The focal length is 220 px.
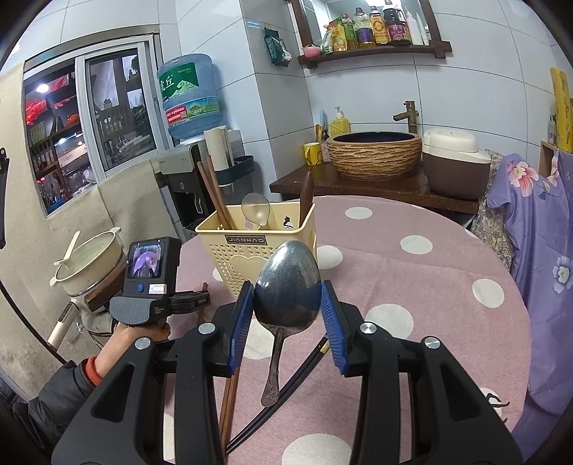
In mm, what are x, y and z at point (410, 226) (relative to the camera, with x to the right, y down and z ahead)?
(279, -10, 445)

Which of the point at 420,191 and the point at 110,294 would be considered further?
the point at 420,191

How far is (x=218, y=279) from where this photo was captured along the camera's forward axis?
411 mm

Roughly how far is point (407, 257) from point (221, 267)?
0.317 meters

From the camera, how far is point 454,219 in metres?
0.547

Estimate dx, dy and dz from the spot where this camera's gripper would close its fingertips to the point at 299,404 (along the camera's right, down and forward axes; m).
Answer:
(0.012, 0.156, 0.059)

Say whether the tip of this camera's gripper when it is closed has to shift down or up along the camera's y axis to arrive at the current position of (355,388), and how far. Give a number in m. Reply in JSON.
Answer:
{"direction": "down", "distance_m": 0.141}

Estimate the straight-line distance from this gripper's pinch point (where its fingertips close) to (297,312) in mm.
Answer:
16

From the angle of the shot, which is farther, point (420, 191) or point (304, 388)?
point (420, 191)

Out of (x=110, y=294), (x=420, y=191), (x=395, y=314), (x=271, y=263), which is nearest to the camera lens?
(x=271, y=263)

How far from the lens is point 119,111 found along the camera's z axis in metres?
0.762

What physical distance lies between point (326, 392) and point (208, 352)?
200mm

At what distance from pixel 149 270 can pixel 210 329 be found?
0.703 ft

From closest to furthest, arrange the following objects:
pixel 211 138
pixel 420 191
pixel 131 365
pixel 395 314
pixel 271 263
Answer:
pixel 131 365
pixel 271 263
pixel 395 314
pixel 420 191
pixel 211 138

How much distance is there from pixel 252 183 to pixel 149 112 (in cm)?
68.7

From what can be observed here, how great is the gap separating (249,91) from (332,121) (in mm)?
442

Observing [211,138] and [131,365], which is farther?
[211,138]

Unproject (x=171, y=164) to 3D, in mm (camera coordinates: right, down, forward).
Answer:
(-506, -291, 837)

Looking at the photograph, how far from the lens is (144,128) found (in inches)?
34.71

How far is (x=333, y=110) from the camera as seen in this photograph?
1.014 m

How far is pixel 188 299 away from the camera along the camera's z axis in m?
0.248

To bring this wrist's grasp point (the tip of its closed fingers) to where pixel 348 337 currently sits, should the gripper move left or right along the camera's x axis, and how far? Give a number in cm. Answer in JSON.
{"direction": "right", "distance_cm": 2.2}

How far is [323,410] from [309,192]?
0.820 feet

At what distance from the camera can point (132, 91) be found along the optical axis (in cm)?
77.5

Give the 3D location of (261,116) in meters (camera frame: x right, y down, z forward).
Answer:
(-0.107, -0.474, 0.818)

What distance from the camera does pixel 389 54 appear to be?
2.257ft

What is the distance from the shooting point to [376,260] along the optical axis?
1.225 ft
